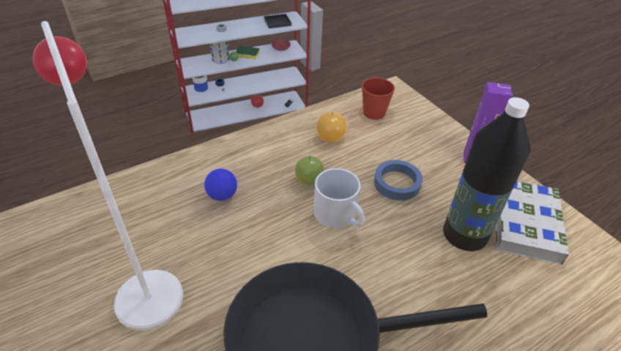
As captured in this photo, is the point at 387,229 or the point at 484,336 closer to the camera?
the point at 484,336

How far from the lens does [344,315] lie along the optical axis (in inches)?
30.94

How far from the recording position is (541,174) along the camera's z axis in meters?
2.111

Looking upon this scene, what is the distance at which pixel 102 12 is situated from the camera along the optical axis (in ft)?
7.683

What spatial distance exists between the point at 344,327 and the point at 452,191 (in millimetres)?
405

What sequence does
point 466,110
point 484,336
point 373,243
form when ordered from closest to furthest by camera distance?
point 484,336 < point 373,243 < point 466,110

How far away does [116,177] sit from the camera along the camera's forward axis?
1009mm

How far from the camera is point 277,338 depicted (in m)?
0.753

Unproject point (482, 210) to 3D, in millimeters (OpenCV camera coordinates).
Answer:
(298, 62, 816)

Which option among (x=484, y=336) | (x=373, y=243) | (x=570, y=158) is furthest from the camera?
(x=570, y=158)

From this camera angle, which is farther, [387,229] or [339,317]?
[387,229]

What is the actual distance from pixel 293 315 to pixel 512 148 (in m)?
0.441

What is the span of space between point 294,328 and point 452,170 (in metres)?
0.522

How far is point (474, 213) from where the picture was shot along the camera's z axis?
82.5 cm

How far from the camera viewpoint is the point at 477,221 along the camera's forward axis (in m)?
0.836

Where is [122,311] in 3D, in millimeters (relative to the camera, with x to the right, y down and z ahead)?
(-307, 223, 768)

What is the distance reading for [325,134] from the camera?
1075 millimetres

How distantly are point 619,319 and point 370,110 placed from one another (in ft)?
2.177

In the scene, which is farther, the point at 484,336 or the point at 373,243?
the point at 373,243

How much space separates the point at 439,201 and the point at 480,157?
0.797ft

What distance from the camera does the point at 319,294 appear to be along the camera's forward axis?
0.813 metres

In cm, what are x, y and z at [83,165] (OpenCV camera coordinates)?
(-99.9, -4.3, 206.7)

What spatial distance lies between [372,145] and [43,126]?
1836 millimetres
